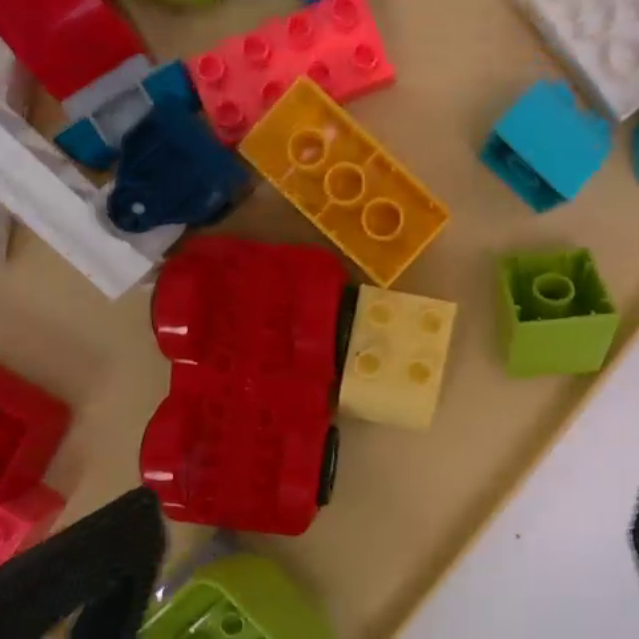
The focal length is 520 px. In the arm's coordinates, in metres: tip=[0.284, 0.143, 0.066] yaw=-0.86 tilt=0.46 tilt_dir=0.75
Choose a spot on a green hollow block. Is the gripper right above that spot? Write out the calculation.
Green hollow block: at (559, 320)
Spot straight below the gripper: (404, 427)
Offset right in the picture ~ 0.048 m
Offset up in the picture ~ 0.036 m
Picture right, in the arm's axes = (cos(yaw), sin(yaw)) = (cos(-0.86), sin(-0.86)) = (0.652, -0.758)
Picture up, in the arm's axes = (-sin(yaw), cos(yaw)) = (0.758, 0.652)
Move = offset right * picture right + offset up * picture up = 0.048 * (0.652, -0.758) + 0.036 * (0.758, 0.652) = (0.059, -0.013) m
Target = tip + move = (0.284, 0.143) + (0.059, -0.013) = (0.343, 0.130) m
Distance to move = sqrt(0.059**2 + (-0.013)**2) = 0.060 m
Lined up (within 0.02 m)? 0.060 >= 0.02, so no
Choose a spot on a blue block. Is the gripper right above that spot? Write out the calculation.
Blue block: at (547, 147)
Spot straight below the gripper: (404, 427)
Offset right in the picture ~ 0.045 m
Offset up in the picture ~ 0.089 m
Picture right, in the arm's axes = (cos(yaw), sin(yaw)) = (cos(-0.86), sin(-0.86)) = (0.652, -0.758)
Picture up, in the arm's axes = (-sin(yaw), cos(yaw)) = (0.758, 0.652)
Move = offset right * picture right + offset up * picture up = 0.045 * (0.652, -0.758) + 0.089 * (0.758, 0.652) = (0.097, 0.024) m
Target = tip + move = (0.284, 0.143) + (0.097, 0.024) = (0.381, 0.167) m
Distance to move = sqrt(0.097**2 + 0.024**2) = 0.100 m
Lined up (within 0.02 m)? 0.100 >= 0.02, so no
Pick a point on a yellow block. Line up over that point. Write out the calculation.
Yellow block: at (334, 172)
Spot straight below the gripper: (404, 427)
Offset right in the picture ~ -0.022 m
Offset up in the picture ~ 0.083 m
Picture right, in the arm's axes = (cos(yaw), sin(yaw)) = (cos(-0.86), sin(-0.86)) = (0.652, -0.758)
Picture up, in the arm's axes = (-sin(yaw), cos(yaw)) = (0.758, 0.652)
Move = offset right * picture right + offset up * picture up = -0.022 * (0.652, -0.758) + 0.083 * (0.758, 0.652) = (0.049, 0.071) m
Target = tip + move = (0.284, 0.143) + (0.049, 0.071) = (0.333, 0.214) m
Distance to move = sqrt(0.049**2 + 0.071**2) = 0.086 m
Already lined up (within 0.02 m)? 0.086 >= 0.02, so no
